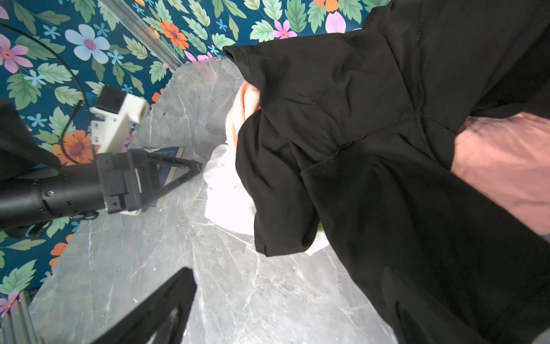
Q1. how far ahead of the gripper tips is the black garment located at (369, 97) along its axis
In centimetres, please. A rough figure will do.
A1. Approximately 17 cm.

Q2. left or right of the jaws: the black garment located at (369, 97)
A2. Right, as far as I can tell.

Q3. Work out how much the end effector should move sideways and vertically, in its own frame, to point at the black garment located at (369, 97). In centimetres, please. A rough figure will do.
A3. It's 10 cm to the right and 5 cm up in the gripper's frame.

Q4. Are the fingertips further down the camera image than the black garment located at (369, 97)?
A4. Yes.

